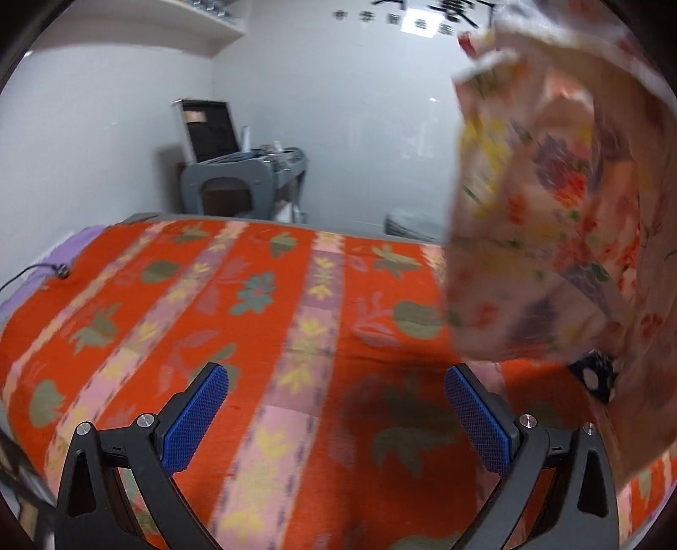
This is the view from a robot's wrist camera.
At which pixel can you see an orange patterned bedspread, and how far away, in meters?
[271, 339], 0.316 m
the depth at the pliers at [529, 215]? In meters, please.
I don't see the pliers anywhere in the frame.
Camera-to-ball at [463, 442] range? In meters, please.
No ball in view, so I can't say.
